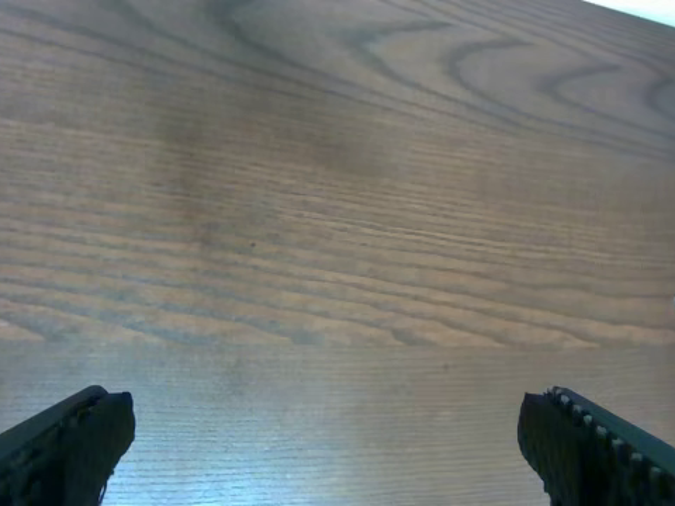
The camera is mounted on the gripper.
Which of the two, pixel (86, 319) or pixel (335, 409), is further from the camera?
That would be pixel (335, 409).
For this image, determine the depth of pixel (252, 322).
Maybe 326 millimetres.
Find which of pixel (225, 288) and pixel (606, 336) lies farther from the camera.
Farther: pixel (606, 336)
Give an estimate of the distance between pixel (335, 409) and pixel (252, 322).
My estimate is 89 millimetres.
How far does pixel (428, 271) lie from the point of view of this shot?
375 millimetres, roughly.
